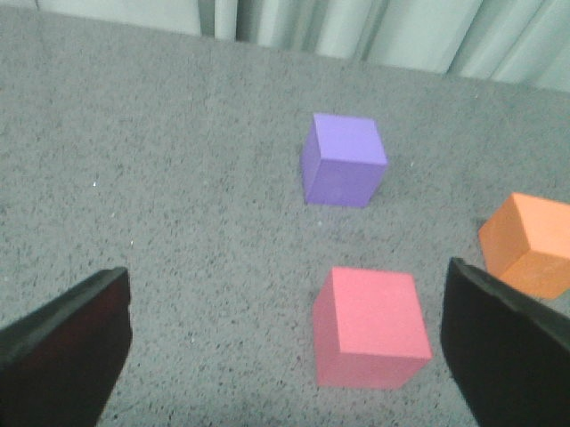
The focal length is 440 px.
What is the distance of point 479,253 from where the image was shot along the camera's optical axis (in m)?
0.412

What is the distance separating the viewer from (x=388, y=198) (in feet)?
1.434

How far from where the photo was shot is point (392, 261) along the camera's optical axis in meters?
0.386

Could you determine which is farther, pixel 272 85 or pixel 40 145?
pixel 272 85

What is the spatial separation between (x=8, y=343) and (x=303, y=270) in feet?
0.992

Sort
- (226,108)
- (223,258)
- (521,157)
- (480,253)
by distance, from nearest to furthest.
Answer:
(223,258), (480,253), (226,108), (521,157)

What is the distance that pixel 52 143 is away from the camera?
0.403 m

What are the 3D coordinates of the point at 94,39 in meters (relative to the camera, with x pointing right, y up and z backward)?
(-0.227, 0.184, -0.524)

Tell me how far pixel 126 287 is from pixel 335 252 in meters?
0.294

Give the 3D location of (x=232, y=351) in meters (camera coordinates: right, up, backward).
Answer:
(-0.037, -0.110, -0.306)

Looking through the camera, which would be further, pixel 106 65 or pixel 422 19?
pixel 422 19

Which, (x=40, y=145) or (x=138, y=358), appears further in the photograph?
(x=40, y=145)

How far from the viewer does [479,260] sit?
0.407 m

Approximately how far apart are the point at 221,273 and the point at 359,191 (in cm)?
14.9

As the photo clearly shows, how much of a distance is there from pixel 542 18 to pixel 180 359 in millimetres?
598

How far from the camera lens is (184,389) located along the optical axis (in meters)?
0.285

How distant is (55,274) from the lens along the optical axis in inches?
12.58

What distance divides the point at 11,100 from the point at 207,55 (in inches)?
8.74

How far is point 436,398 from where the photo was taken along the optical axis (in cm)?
31.3

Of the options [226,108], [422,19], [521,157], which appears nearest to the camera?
[226,108]

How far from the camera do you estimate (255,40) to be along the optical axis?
603 millimetres

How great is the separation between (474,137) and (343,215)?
0.235 metres

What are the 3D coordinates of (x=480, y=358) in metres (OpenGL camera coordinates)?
(0.039, -0.033, -0.088)
